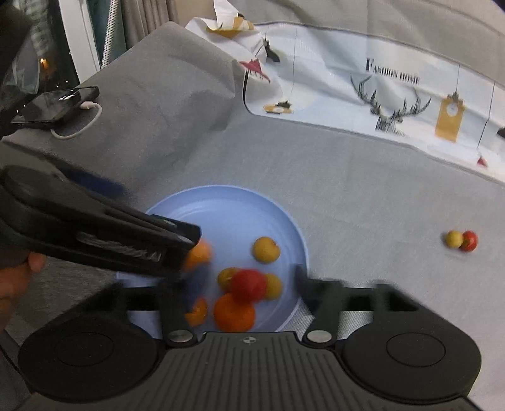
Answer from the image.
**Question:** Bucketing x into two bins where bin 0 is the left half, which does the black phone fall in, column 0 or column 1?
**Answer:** Column 0.

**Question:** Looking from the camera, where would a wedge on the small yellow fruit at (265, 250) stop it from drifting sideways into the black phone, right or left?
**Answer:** Left.

